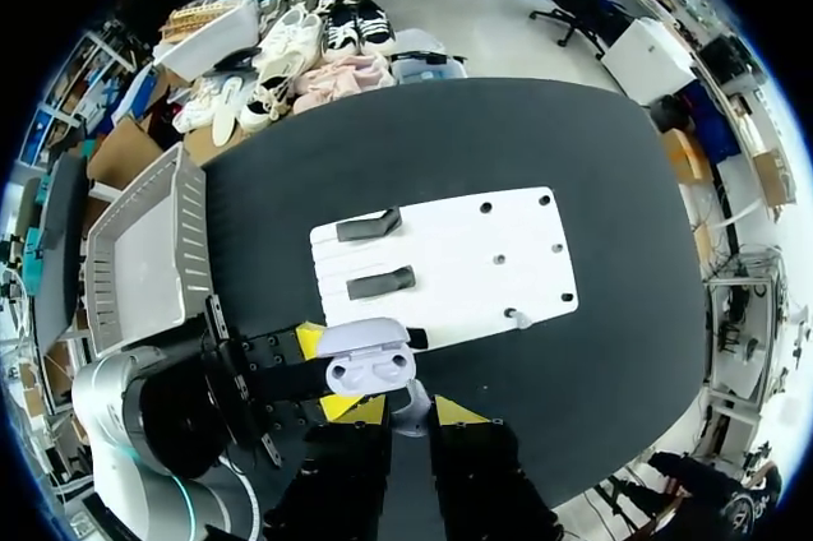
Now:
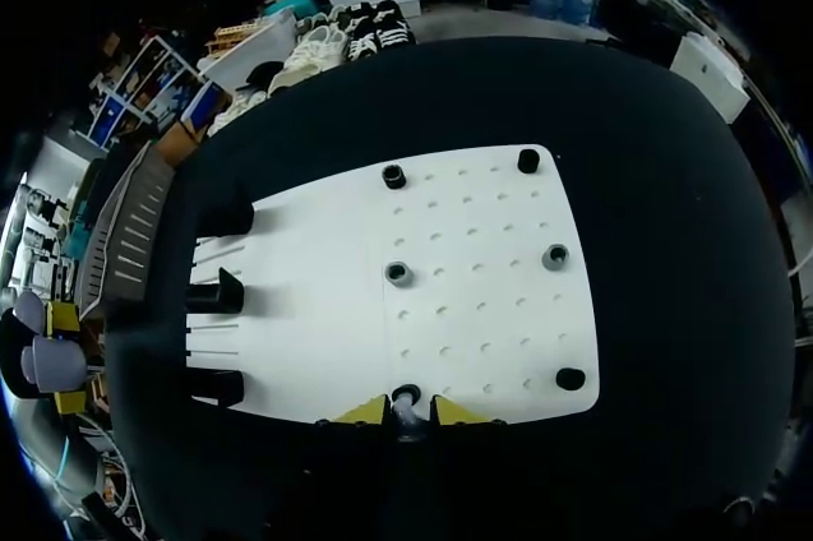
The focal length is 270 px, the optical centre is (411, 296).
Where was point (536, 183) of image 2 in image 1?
[547, 211]
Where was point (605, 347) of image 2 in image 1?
[578, 285]
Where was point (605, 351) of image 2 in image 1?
[578, 286]
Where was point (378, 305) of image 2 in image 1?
[489, 275]
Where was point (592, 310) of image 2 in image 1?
[572, 269]
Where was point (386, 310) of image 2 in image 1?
[493, 277]
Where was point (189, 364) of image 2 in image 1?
hidden
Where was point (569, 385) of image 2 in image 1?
[568, 301]
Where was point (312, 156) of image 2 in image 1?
[412, 178]
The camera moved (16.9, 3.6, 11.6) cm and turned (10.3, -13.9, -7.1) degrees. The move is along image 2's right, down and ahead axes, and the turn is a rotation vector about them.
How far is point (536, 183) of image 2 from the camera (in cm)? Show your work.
Same point in image 1: (547, 211)
Lens distortion: too large to triangulate
Depth ≈ 13.5 cm
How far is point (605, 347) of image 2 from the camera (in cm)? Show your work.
Same point in image 1: (578, 285)
Lens distortion: too large to triangulate
Depth ≈ 11.7 cm
